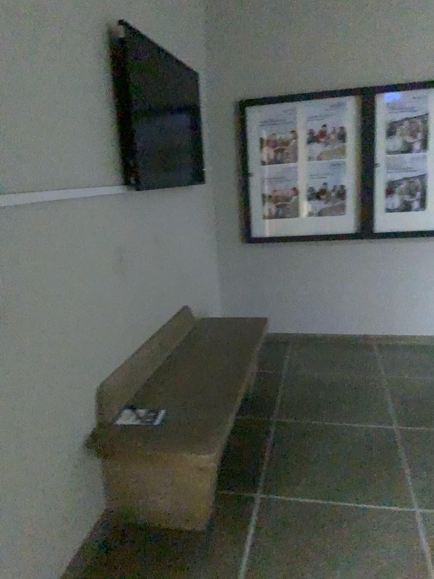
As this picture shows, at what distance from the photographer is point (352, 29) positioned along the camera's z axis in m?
3.52

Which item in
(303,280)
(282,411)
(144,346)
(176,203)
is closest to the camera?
(144,346)

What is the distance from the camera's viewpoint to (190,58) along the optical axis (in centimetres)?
352

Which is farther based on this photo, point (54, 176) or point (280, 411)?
point (280, 411)

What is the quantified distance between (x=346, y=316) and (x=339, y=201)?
3.14 ft

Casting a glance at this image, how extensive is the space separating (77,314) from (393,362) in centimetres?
257

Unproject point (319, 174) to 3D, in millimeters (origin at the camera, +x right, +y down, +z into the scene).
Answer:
(810, -859, 3795)

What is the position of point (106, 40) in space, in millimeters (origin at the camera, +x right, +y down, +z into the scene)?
(-504, -1112, 2209)

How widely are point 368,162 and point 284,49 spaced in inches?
42.0

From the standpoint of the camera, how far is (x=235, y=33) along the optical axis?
12.2ft

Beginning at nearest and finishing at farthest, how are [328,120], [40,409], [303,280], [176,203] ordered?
[40,409]
[176,203]
[328,120]
[303,280]

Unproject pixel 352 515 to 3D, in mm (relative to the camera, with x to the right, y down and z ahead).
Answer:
(581, 988, 2047)

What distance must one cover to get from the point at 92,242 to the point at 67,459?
882 mm

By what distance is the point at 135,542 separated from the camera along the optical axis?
196 cm

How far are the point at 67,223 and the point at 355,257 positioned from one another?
2651 millimetres

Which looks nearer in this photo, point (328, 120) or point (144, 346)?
point (144, 346)

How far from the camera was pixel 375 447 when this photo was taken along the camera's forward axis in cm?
253

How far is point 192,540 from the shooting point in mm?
1956

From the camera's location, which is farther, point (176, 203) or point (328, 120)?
point (328, 120)

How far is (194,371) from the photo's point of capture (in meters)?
2.50

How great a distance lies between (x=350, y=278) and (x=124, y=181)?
2.27 m

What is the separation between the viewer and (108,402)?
2115 millimetres

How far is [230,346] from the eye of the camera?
9.32 ft
